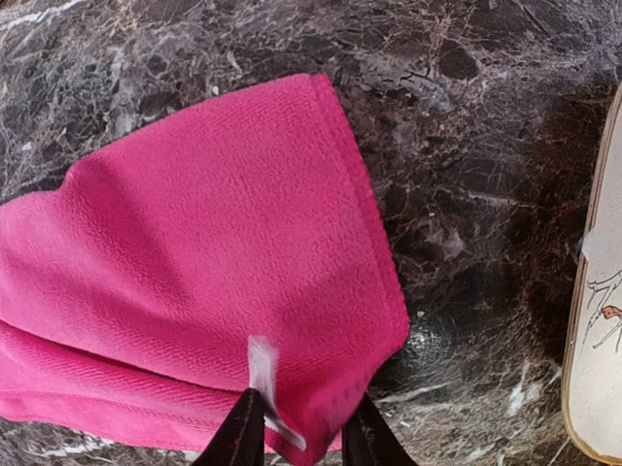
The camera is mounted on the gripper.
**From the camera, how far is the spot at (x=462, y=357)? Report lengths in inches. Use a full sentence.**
The estimated depth of the spot at (x=462, y=357) from the camera is 4.4 in.

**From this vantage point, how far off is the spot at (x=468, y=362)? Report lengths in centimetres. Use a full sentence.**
The distance between the lens and the spot at (x=468, y=362) is 11.3 cm.

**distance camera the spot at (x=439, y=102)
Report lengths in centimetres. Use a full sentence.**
The spot at (x=439, y=102) is at a depth of 10.6 cm.

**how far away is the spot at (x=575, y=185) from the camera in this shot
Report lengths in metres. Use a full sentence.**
Looking through the camera, the spot at (x=575, y=185) is about 0.102 m away.

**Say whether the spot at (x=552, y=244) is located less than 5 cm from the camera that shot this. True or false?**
False.

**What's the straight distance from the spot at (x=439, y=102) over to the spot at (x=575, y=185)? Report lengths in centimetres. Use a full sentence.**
The segment joining the spot at (x=439, y=102) and the spot at (x=575, y=185) has a length of 6.7 cm.

